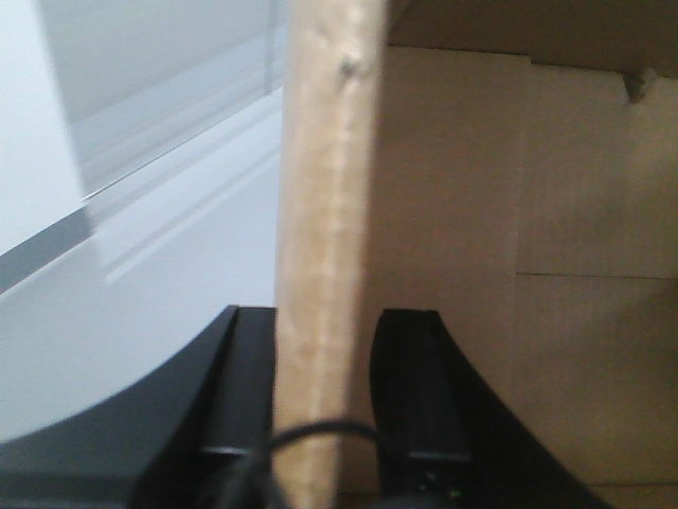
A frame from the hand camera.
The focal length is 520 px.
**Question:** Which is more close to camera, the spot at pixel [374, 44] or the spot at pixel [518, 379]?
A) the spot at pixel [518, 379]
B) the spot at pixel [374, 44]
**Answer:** B

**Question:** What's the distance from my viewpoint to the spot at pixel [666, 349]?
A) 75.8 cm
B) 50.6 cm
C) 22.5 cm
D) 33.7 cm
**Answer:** D

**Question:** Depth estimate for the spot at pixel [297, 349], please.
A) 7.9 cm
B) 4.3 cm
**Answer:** A

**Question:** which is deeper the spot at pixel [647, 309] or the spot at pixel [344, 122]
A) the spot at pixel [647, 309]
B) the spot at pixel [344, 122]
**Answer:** A

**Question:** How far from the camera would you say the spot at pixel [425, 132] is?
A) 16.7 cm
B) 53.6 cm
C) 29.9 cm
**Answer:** C

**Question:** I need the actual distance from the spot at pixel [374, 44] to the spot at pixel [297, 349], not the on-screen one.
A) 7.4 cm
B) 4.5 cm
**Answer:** B

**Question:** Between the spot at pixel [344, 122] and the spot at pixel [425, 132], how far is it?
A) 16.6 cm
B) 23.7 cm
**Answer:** B

